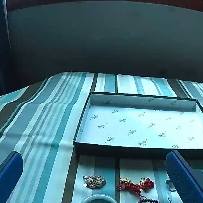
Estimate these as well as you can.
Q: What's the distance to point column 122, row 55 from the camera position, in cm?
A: 91.2 cm
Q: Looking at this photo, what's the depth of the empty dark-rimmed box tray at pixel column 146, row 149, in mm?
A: 313 mm
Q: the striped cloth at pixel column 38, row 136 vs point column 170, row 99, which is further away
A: point column 170, row 99
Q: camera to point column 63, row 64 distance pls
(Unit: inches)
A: 37.9 in
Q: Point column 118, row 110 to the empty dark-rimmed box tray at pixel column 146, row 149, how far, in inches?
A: 7.4 in
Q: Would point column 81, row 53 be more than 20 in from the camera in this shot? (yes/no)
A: yes
